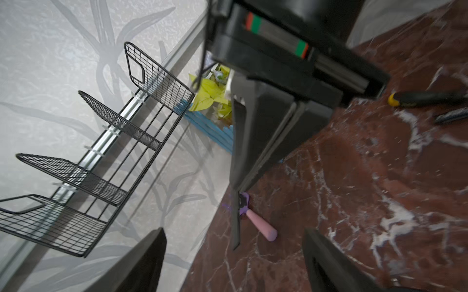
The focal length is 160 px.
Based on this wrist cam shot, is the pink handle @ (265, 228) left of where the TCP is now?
nope

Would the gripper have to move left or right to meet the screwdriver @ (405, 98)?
right

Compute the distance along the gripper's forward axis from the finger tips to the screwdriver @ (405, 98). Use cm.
23.4 centimeters

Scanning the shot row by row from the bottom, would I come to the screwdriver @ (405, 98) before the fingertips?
nope

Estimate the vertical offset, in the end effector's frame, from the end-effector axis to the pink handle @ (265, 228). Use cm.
22.8 centimeters down

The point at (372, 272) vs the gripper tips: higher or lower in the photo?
lower

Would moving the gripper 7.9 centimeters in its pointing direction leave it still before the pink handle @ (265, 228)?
yep

